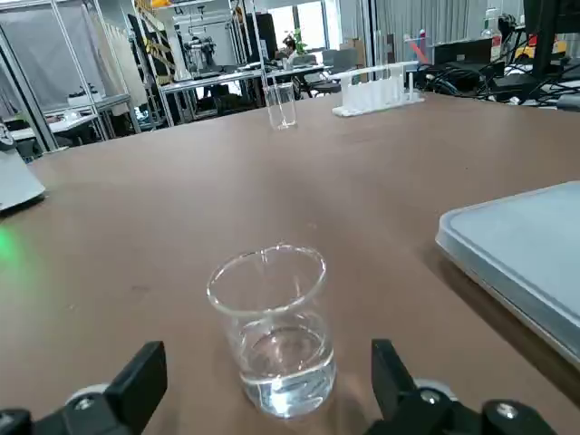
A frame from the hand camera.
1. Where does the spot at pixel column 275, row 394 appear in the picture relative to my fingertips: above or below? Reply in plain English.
In the picture, the spot at pixel column 275, row 394 is below the fingertips.
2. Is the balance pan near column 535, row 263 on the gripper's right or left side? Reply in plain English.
Right!
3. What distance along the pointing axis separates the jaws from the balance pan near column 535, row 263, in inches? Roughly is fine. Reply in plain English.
About 2 inches along the axis.
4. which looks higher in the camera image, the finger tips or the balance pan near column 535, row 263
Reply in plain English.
In the camera image, the balance pan near column 535, row 263 appears higher than the finger tips.
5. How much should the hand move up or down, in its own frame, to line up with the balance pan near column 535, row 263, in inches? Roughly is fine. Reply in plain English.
I'd say 1 inch up.
